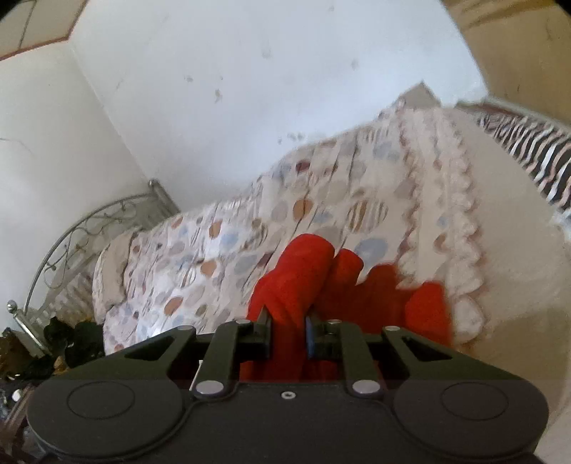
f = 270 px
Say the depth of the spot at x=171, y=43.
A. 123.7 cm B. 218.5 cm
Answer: A
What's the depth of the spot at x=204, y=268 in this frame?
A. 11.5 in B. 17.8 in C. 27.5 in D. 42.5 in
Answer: C
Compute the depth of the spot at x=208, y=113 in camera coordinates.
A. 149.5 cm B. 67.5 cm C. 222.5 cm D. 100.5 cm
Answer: A
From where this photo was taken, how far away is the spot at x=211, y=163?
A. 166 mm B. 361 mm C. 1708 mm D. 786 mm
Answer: C
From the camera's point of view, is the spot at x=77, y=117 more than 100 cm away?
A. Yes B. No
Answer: A
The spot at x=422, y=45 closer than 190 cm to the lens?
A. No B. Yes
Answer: B
